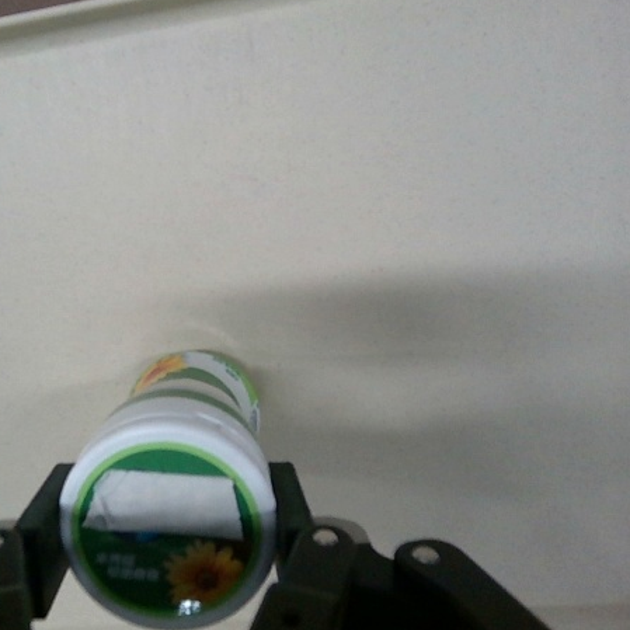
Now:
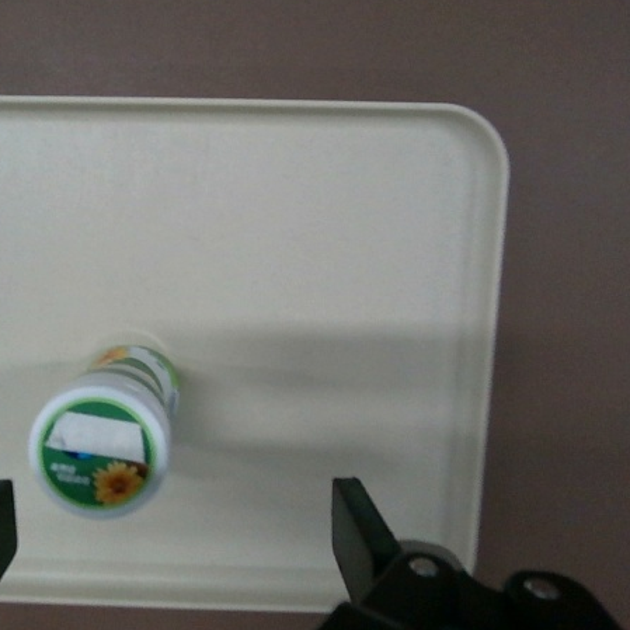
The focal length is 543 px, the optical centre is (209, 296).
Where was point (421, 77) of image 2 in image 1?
out of view
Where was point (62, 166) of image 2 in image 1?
[59, 111]
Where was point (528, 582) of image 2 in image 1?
on the gripper
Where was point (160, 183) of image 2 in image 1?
[193, 109]
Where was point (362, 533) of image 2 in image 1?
on the gripper
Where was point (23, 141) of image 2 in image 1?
[3, 86]
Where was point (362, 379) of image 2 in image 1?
[520, 342]
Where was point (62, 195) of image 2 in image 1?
[65, 151]
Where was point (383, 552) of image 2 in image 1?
on the gripper
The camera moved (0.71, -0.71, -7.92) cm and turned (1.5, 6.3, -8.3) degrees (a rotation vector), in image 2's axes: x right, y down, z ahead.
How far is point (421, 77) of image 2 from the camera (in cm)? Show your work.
Match in image 1: out of view, so can't triangulate
Depth by eye ≈ 27.3 cm
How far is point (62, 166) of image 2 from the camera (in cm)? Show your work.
Match in image 1: (59, 111)
Lens distortion: small
With the camera's turn undone = (59, 111) rotated by (-1.5, -6.3, 8.3) degrees = (23, 96)
Shift in y = 96 - 166 = -70 px
Pixels from centre = 96 - 296 = -200 px
Depth = (focal length * move down - pixels from centre * move ahead) / shift = (543 * (-0.71) - (-200) * (-7.92)) / (-70) = (-385.53 - 1584) / (-70) = -1969.53 / (-70) = 28.1 cm
